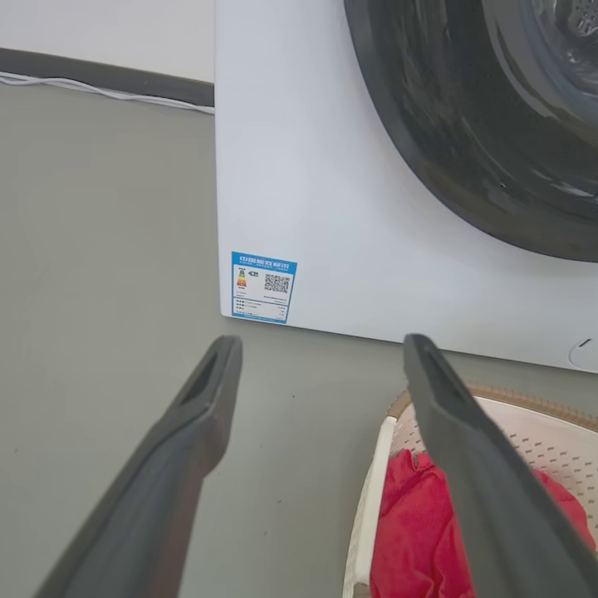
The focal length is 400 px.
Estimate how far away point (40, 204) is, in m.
0.585
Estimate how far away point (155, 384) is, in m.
0.442
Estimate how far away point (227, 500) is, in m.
0.383
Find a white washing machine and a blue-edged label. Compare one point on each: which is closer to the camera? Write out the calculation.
White washing machine: pixel (381, 208), depth ~ 33.8 cm
Blue-edged label: pixel (263, 287), depth ~ 43.2 cm
Compare the depths: 33.8 < 43.2
Closer: white washing machine
